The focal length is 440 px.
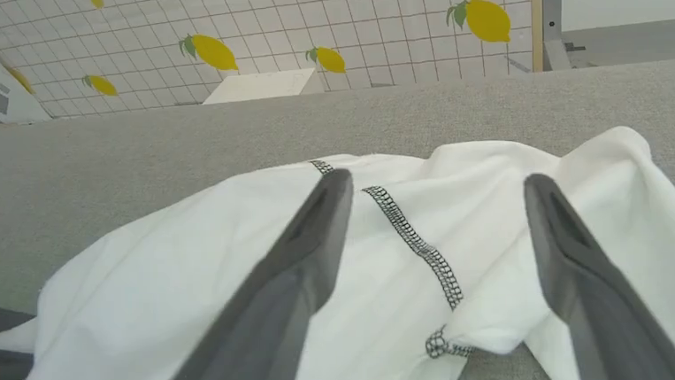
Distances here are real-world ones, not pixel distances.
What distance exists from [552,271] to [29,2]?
4.172ft

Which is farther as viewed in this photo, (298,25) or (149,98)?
(149,98)

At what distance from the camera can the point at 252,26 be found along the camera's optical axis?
921 mm

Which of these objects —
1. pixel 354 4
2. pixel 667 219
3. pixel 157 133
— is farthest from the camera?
pixel 354 4

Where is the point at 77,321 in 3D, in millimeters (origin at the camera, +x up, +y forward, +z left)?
(-55, 211, 108)

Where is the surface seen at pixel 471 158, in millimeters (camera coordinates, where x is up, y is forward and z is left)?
(17, 235, -75)

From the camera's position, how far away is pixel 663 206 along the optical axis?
0.519ft

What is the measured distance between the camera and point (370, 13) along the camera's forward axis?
0.82m

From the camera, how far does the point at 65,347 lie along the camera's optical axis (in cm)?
20.7

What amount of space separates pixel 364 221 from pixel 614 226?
11.8cm

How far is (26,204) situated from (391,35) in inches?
25.87

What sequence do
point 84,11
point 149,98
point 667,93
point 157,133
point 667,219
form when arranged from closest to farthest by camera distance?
point 667,219, point 667,93, point 157,133, point 84,11, point 149,98

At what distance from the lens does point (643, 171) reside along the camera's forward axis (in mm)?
166

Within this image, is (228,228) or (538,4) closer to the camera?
(228,228)

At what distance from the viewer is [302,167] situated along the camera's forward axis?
264 mm

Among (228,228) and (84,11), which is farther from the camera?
(84,11)

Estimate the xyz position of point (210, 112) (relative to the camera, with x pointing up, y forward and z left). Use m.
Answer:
(0.074, 0.429, 0.116)

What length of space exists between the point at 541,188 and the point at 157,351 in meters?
0.18

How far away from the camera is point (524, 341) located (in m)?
0.17

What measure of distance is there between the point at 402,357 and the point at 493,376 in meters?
0.04

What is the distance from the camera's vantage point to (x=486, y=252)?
0.655ft

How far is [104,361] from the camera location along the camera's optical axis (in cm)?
20.6

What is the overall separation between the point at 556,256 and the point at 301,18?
882 mm
